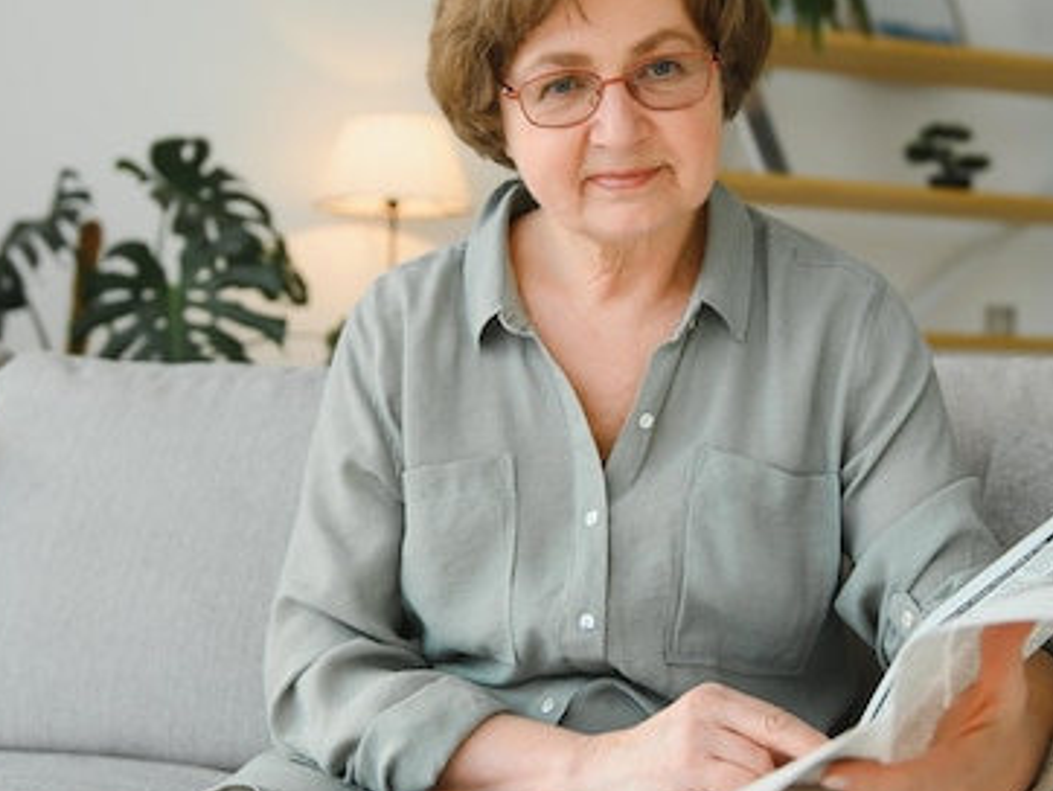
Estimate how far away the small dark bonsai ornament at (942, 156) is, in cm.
422.3
